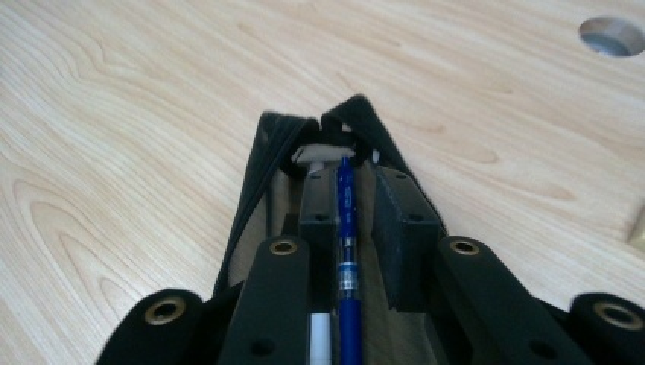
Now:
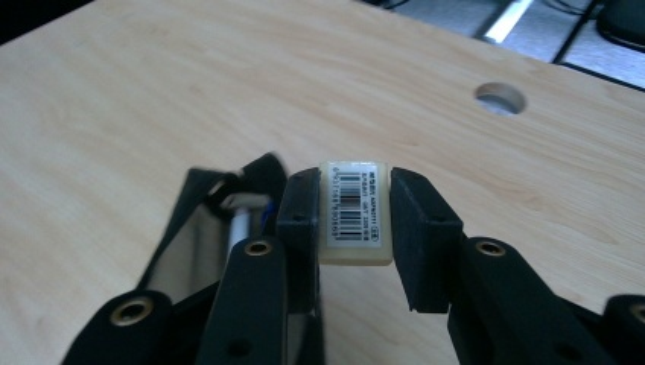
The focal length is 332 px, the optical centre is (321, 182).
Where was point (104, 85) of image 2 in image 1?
[141, 24]
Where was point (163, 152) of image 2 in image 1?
[215, 99]
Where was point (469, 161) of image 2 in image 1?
[576, 112]
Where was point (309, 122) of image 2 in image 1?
[380, 65]
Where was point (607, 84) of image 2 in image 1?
out of view
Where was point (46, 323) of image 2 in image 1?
[108, 282]
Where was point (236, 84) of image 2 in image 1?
[291, 21]
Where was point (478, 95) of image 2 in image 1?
[582, 32]
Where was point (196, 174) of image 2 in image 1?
[273, 120]
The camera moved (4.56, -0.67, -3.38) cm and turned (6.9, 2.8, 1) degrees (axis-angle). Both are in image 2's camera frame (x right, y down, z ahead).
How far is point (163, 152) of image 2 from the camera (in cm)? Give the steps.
Same point in image 1: (215, 99)
Lens distortion: small
Corrected for the turn = (215, 99) rotated by (-6.9, -2.8, -1) degrees = (198, 141)
Parallax in x = 198 - 163 = 35 px
Pixels from centre = 198 - 321 = -123 px
Depth = (focal length * move right - pixels from centre * move ahead) / parallax = (332 * 4.56 - (-123) * (-3.38)) / 35 = (1513.92 - 415.74) / 35 = 1098.18 / 35 = 31.4 cm
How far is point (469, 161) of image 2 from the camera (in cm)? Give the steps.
Same point in image 1: (576, 112)
Lens distortion: small
Corrected for the turn = (576, 112) rotated by (-6.9, -2.8, -1) degrees = (546, 151)
Parallax in x = 546 - 469 = 77 px
Pixels from centre = 546 - 321 = 225 px
Depth = (focal length * move right - pixels from centre * move ahead) / parallax = (332 * 4.56 - 225 * (-3.38)) / 77 = (1513.92 - (-760.5)) / 77 = 2274.42 / 77 = 29.5 cm
